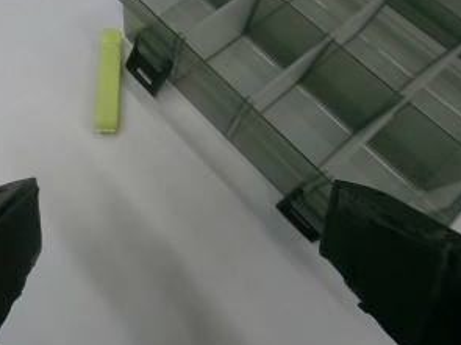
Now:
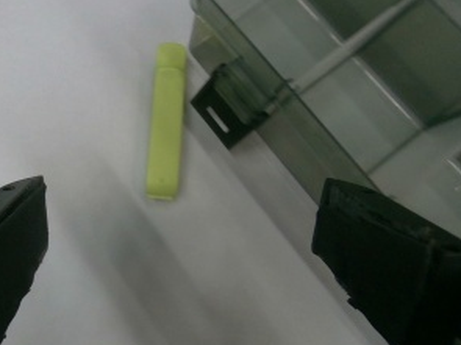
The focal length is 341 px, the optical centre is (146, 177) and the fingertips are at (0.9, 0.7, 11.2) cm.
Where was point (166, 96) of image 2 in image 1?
[107, 63]
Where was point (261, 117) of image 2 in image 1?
[168, 65]
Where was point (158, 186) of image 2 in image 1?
[103, 122]
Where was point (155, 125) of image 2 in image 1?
[99, 82]
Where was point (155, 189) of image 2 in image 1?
[101, 124]
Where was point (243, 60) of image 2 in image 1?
[153, 27]
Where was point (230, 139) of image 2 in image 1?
[153, 89]
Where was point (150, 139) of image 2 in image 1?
[96, 91]
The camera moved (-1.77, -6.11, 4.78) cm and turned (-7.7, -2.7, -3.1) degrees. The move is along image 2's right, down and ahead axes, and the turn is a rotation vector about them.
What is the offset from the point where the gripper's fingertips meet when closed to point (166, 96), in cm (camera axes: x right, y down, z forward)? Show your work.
In image 1: (107, 63)
Lens distortion: small
Corrected for the turn = (107, 63) rotated by (7.7, 2.7, 3.1) degrees = (129, 8)
Parallax in y = 8 − 96 = -88 px
Pixels from centre = 8 − 177 = -169 px
Depth = (focal length × move down − pixels from centre × move ahead) / parallax = (341 × (-6.11) − (-169) × 4.78) / (-88) = (-2083.51 − (-807.82)) / (-88) = -1275.69 / (-88) = 14.5 cm
Right of the camera = (x − centre x) × depth / focal length = (166 − 146) × 14.5 / 341 = 0.9 cm
Down from the camera = (y − centre y) × depth / focal length = (96 − 177) × 14.5 / 341 = -3.4 cm
From the fingertips = (right, down, depth) − fingertips = (0.9, -3.4, 14.5) − (0.9, 0.7, 11.2) = (0.0, -4.1, 3.3) cm
Between the fingers? no
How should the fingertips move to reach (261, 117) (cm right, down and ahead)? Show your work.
In image 1: (168, 65)
Lens distortion: small
Corrected for the turn = (168, 65) rotated by (7.7, 2.7, 3.1) degrees = (194, 13)
Parallax in y = 13 − 117 = -104 px
Pixels from centre = 13 − 177 = -164 px
Depth = (focal length × move down − pixels from centre × move ahead) / parallax = (341 × (-6.11) − (-164) × 4.78) / (-104) = (-2083.51 − (-783.92)) / (-104) = -1299.59 / (-104) = 12.5 cm
Right of the camera = (x − centre x) × depth / focal length = (261 − 146) × 12.5 / 341 = 4.2 cm
Down from the camera = (y − centre y) × depth / focal length = (117 − 177) × 12.5 / 341 = -2.2 cm
From the fingertips = (right, down, depth) − fingertips = (4.2, -2.2, 12.5) − (0.9, 0.7, 11.2) = (3.3, -2.9, 1.3) cm
Between the fingers? no
